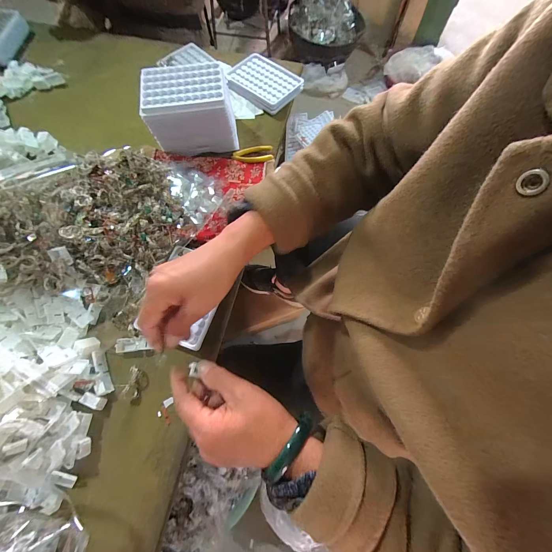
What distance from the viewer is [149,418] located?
332 millimetres

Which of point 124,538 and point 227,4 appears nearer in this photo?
point 124,538

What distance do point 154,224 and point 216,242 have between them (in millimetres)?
166

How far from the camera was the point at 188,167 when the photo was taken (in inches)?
17.50

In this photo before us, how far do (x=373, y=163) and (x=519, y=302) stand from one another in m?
0.190

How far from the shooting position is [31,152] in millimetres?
458

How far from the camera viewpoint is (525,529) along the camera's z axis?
12.6cm

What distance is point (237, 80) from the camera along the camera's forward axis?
0.511 meters

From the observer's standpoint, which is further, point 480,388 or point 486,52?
point 486,52

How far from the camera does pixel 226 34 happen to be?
1534mm

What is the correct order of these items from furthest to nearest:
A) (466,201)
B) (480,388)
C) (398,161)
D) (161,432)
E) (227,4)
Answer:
1. (227,4)
2. (161,432)
3. (398,161)
4. (466,201)
5. (480,388)

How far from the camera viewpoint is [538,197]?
0.117 m

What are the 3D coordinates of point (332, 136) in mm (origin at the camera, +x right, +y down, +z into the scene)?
(59, -145, 278)

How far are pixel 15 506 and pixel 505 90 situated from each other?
0.563m

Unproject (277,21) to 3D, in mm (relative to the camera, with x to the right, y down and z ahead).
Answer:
(11, -1570, 1643)

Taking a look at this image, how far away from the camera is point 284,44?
1.664m

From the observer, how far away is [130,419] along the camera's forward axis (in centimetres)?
33.2

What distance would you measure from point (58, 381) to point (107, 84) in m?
0.617

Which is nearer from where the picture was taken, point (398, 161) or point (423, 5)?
point (398, 161)

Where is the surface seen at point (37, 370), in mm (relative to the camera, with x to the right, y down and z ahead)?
(-274, 108, 306)

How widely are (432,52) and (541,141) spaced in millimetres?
1838

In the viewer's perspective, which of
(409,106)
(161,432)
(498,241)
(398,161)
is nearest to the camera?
(498,241)

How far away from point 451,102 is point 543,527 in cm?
27.3
